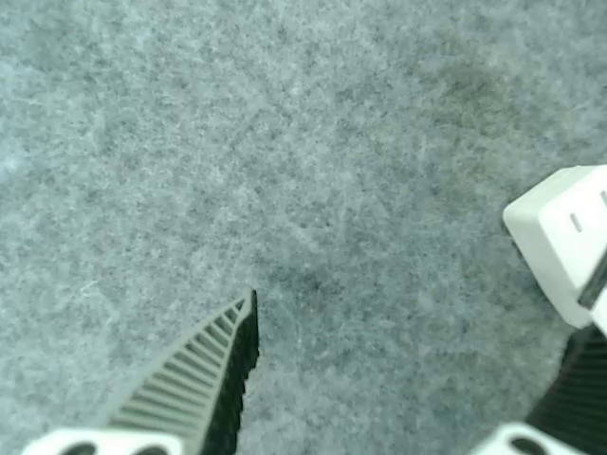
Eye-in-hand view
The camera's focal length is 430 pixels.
What's the depth of the spot at x=346, y=40 in this frame? Measure in millimetres. A rough figure will do. Use a full sentence.
The camera sees the spot at x=346, y=40 at a depth of 138 millimetres.
How far from the outlet socket at x=559, y=237 is the spot at x=384, y=218? Measure in millimetres. A rough figure will do. Use a full sentence.
The actual distance between the spot at x=384, y=218 and the outlet socket at x=559, y=237 is close to 53 millimetres.
The spot at x=556, y=430 or the outlet socket at x=559, y=237: which one is nearer the camera? Use a full sentence.
Looking at the spot at x=556, y=430 and the outlet socket at x=559, y=237, what sits nearer the lens is the spot at x=556, y=430.
need distance the spot at x=346, y=40 to the spot at x=200, y=351
Measure in millimetres. A rough figure will do. Use a full sentence.
The Euclidean distance from the spot at x=346, y=40 to the spot at x=200, y=351 measures 104 millimetres.
Depth reading at the spot at x=200, y=351? Measure in millimetres. A rough figure will do. Use a full sentence.
In this image, the depth of the spot at x=200, y=351 is roughly 96 millimetres.
Determine whether the spot at x=243, y=341 or the spot at x=561, y=263 is closer to the camera. Use a full sentence.
Comparing how far the spot at x=243, y=341 and the spot at x=561, y=263 are from the camera, the nearer is the spot at x=243, y=341.
depth from camera for the spot at x=21, y=290
Measure in millimetres. A rough figure will do. Use a full sentence.
From the lens, the spot at x=21, y=290 is about 128 millimetres away.
